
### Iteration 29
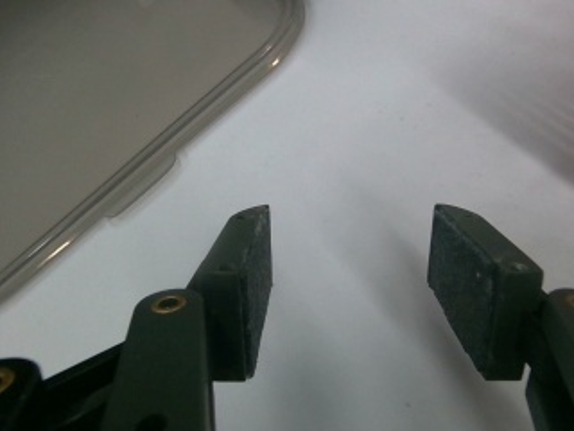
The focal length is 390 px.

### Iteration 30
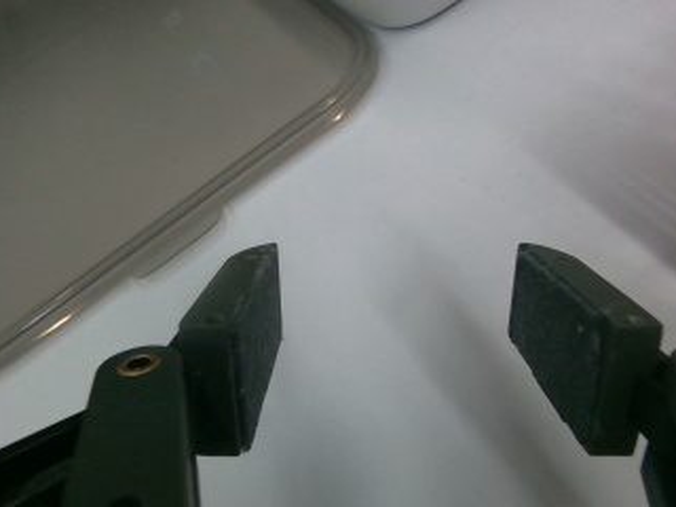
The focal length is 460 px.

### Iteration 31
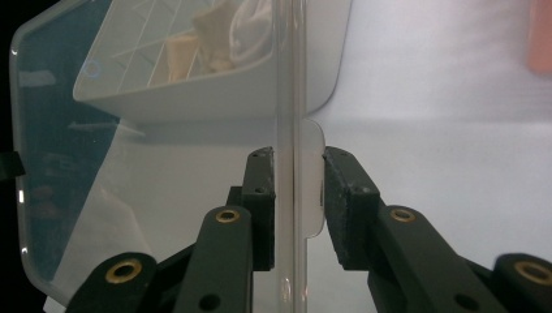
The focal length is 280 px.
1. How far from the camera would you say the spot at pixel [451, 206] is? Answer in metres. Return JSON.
{"estimate_m": 0.160}
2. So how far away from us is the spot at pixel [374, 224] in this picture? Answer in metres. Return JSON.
{"estimate_m": 0.073}
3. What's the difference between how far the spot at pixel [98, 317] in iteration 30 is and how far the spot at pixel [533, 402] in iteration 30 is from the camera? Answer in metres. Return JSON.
{"estimate_m": 0.058}
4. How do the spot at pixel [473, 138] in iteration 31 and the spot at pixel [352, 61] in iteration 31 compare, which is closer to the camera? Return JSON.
{"estimate": "spot at pixel [473, 138] in iteration 31"}
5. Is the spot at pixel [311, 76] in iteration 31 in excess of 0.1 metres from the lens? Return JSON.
{"estimate": true}
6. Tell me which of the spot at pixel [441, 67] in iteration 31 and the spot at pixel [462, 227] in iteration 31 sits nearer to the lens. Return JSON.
{"estimate": "spot at pixel [462, 227] in iteration 31"}
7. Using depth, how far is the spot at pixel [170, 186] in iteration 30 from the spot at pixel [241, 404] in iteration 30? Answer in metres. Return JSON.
{"estimate_m": 0.150}
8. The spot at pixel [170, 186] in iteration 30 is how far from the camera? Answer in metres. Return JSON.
{"estimate_m": 0.199}
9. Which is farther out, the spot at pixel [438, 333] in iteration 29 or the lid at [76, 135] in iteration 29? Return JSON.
{"estimate": "lid at [76, 135] in iteration 29"}
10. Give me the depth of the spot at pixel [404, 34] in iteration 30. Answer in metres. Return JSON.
{"estimate_m": 0.202}
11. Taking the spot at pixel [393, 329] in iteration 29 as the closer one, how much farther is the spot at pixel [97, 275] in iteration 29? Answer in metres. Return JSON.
{"estimate_m": 0.054}
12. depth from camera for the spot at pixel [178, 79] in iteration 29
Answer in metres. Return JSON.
{"estimate_m": 0.203}
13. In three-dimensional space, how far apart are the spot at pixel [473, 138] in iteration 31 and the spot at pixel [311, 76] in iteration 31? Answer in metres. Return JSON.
{"estimate_m": 0.108}
